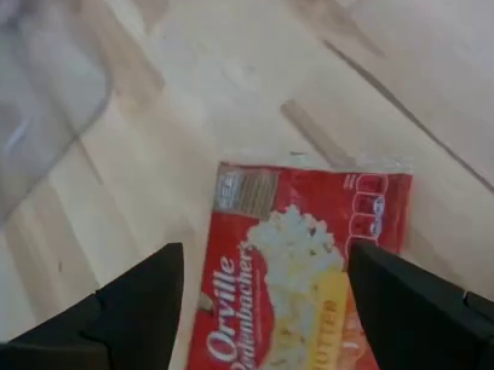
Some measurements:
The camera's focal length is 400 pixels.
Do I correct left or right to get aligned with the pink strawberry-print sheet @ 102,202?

Not in this picture.

Compute the depth of the popcorn packet @ 303,299 in camera coordinates.

~7.4 inches.

